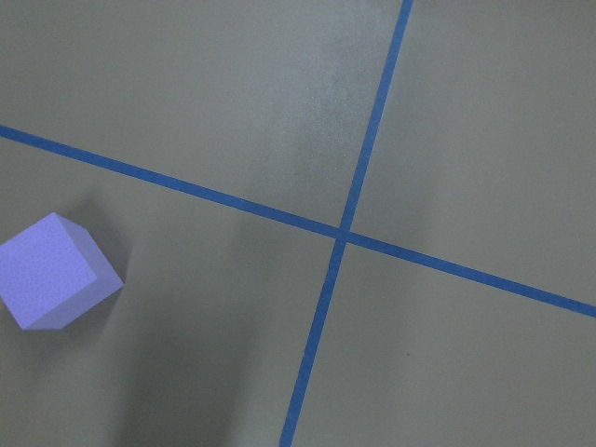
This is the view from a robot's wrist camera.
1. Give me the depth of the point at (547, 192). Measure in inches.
It's roughly 16.2 in from the lens.
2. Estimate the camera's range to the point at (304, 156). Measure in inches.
15.8 in, roughly.
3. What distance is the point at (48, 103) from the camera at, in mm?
Maybe 394 mm.
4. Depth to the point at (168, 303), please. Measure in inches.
Around 14.4 in.
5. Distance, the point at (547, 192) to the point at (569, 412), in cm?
Just about 19.8 cm.
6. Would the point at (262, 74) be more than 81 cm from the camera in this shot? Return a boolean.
False
